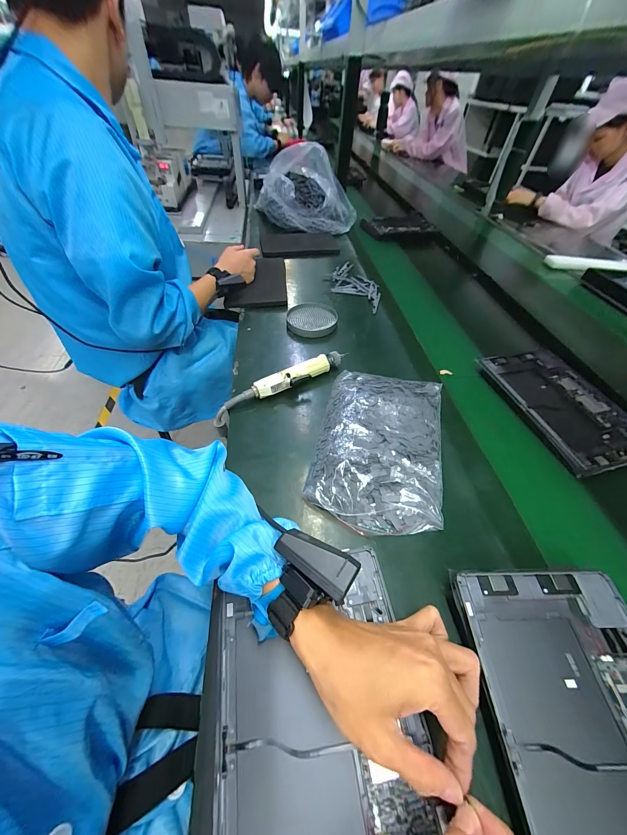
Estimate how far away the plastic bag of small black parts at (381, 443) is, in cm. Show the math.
Edges: (373, 374), (373, 536)
Physical size ≈ 24.6 cm
Size in the image = 536 − 374 = 162 px
Focal length ≈ 290 px
Distance = focal length × physical size / size in the image = 290 × 24.6 / 162 = 44.0 cm
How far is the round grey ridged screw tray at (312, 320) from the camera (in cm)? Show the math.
Edges: (286, 320), (337, 320)
Physical size ≈ 11.8 cm
Size in the image = 337 − 286 = 51 px
Distance = focal length × physical size / size in the image = 290 × 11.8 / 51 = 67.1 cm
